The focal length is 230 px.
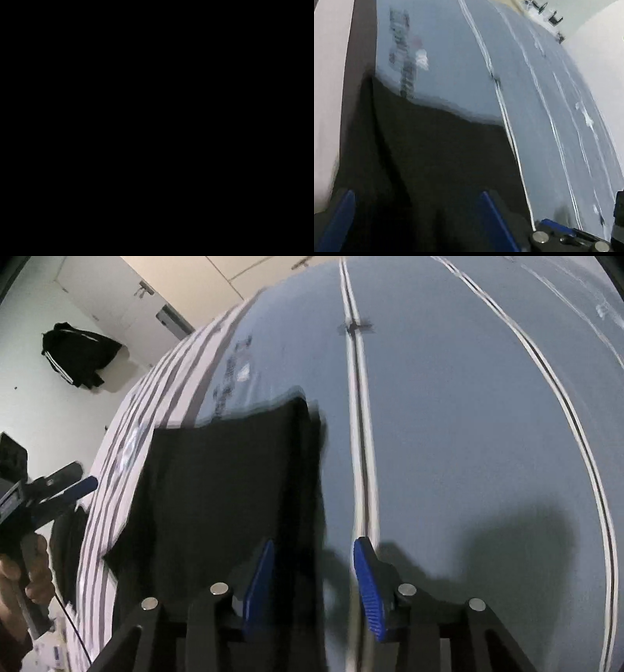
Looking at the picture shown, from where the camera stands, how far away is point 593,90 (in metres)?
0.980

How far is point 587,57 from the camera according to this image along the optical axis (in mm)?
1019

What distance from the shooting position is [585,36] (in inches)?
40.87

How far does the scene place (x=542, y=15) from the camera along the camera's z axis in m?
1.053

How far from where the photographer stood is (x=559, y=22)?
1128 mm

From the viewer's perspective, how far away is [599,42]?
96.9 centimetres

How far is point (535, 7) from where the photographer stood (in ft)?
3.446

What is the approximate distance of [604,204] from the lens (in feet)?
1.767

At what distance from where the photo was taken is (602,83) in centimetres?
94.6
